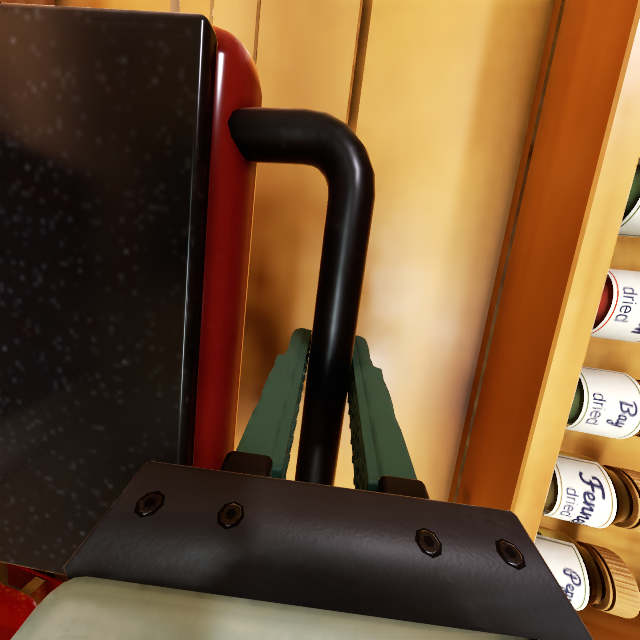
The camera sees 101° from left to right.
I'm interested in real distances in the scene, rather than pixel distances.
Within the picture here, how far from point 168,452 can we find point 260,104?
180mm

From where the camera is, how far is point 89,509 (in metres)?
0.137

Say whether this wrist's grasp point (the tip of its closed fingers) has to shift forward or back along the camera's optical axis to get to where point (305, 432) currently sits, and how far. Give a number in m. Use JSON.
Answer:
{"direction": "back", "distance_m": 0.035}

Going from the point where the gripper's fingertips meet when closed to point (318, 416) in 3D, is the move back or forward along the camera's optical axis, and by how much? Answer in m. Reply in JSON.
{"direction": "back", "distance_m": 0.040}

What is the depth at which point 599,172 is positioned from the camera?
0.140 m

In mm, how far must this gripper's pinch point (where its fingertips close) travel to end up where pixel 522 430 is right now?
137

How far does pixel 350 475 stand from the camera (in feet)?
0.946

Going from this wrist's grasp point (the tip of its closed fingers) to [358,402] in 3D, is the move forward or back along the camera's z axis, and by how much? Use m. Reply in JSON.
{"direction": "back", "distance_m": 0.065}

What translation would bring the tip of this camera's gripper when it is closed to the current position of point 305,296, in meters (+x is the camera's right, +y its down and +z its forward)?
(-0.021, -0.040, 0.107)

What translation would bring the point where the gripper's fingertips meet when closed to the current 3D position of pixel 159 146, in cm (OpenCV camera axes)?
(-7.2, -8.8, -5.8)

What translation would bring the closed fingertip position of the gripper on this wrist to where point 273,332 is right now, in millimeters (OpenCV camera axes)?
(-56, -2, 119)

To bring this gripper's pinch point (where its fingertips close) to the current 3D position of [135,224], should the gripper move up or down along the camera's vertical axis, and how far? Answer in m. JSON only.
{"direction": "up", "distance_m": 0.057}

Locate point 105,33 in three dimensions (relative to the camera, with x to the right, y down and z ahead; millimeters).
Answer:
(-86, -115, 106)

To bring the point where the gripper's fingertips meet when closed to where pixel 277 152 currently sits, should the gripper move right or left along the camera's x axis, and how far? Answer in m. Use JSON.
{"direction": "left", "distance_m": 0.025}

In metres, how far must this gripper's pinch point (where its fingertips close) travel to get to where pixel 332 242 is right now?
0.071

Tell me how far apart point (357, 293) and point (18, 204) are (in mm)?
158

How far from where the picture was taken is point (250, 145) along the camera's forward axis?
121mm

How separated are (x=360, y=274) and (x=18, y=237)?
157 millimetres

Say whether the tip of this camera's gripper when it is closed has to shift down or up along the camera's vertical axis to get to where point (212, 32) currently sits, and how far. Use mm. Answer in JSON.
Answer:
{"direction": "up", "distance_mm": 131}

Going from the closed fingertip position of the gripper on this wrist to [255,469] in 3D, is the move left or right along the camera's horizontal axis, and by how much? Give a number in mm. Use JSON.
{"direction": "left", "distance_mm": 22}
